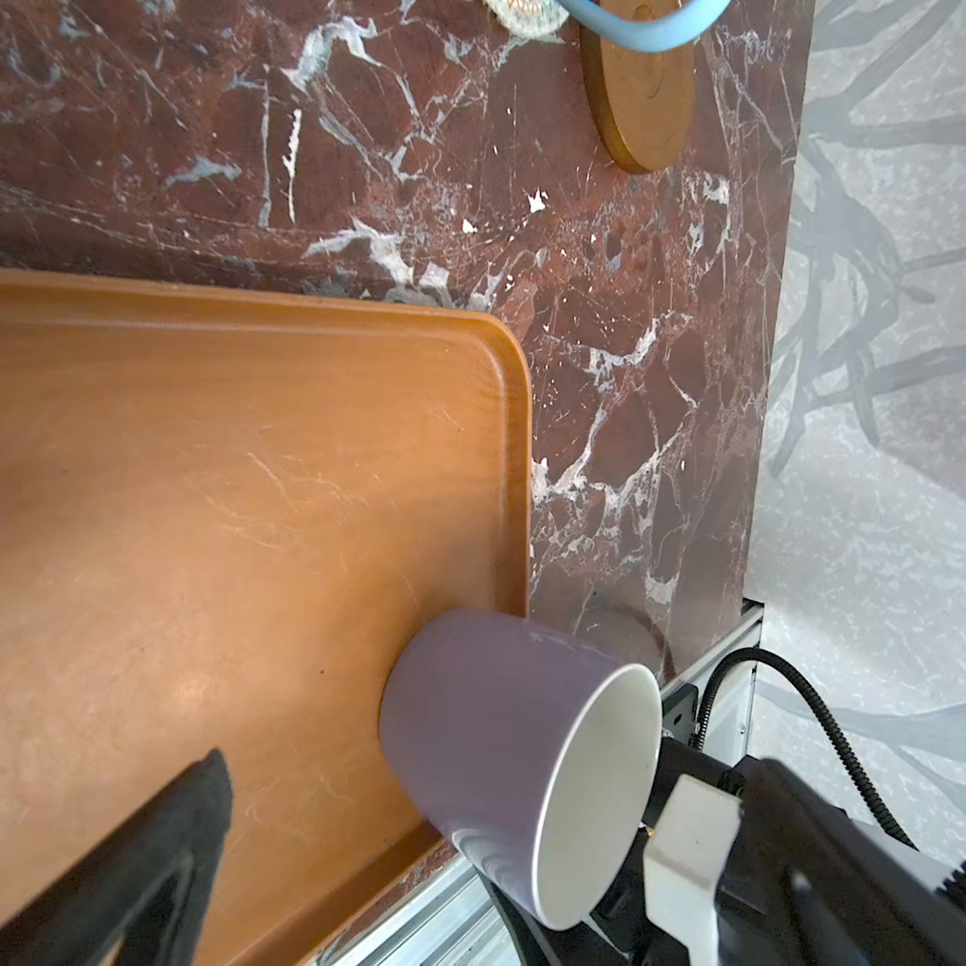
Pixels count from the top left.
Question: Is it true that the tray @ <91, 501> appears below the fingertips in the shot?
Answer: no

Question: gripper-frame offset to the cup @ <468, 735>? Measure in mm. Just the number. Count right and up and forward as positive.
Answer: (-4, -73, 73)

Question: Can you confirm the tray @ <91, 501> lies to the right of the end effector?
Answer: no

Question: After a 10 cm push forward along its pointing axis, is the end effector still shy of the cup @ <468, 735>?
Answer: no

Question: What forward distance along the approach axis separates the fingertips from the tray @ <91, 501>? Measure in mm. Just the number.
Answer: 65

